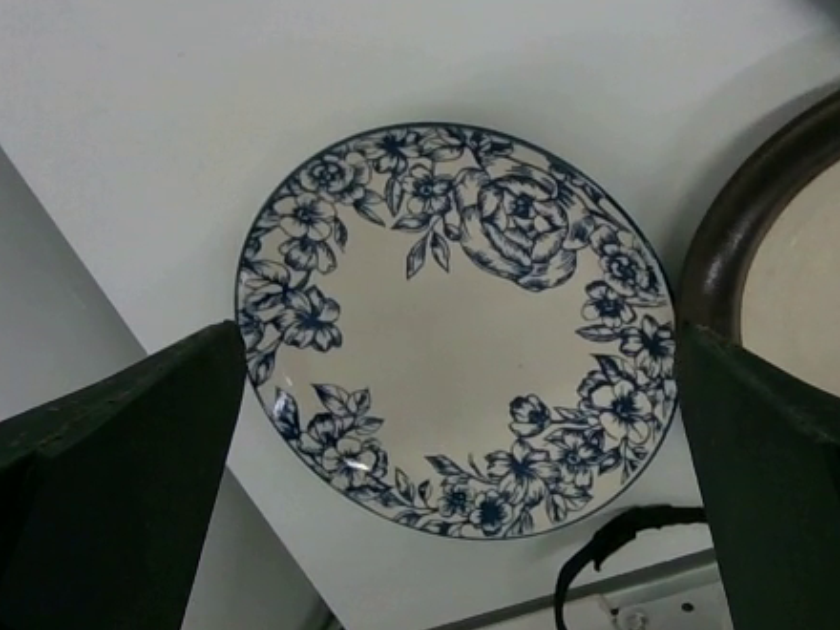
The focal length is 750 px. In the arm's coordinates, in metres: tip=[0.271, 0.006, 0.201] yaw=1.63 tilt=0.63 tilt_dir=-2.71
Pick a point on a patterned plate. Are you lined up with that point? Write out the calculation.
Patterned plate: at (455, 315)
Where the gripper would land if it went straight down: (579, 175)
Gap right in the image ~ -0.059 m
Gap up in the image ~ -0.074 m
Image right, in the arm's axes = (cos(yaw), sin(yaw)) = (cos(1.63), sin(1.63)) = (-0.059, 0.998)
Image up, in the arm's axes = (-sin(yaw), cos(yaw)) = (-0.998, -0.059)
Move = gap right * image right + gap up * image up = -0.059 * (-0.059, 0.998) + (-0.074) * (-0.998, -0.059) = (0.077, -0.055) m
New position = tip + move = (0.271, 0.006) + (0.077, -0.055) = (0.348, -0.049) m
Length of the move = sqrt(0.077**2 + (-0.055)**2) = 0.095 m
Lined up (within 0.02 m)? 0.095 >= 0.02, so no
